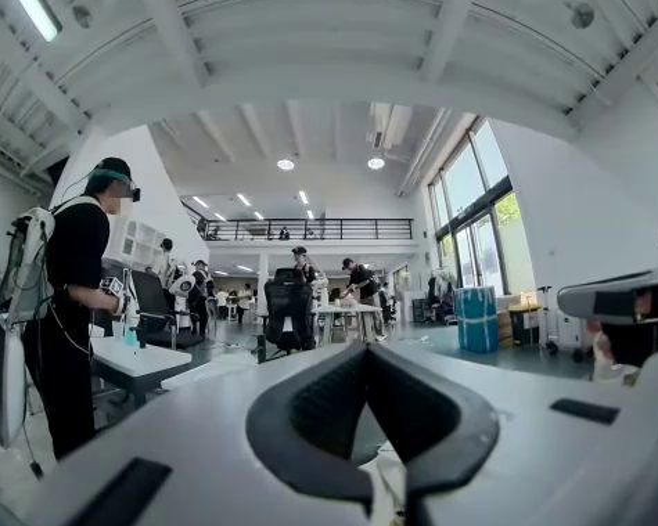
distance camera to the spot at (258,164)	23.0 ft.
the spot at (324,200) camera depth	23.4 ft.
measured depth of the spot at (378,96)	4.4 ft.
farther item, the spot at (335,252) vs the spot at (513,195)	The spot at (335,252).
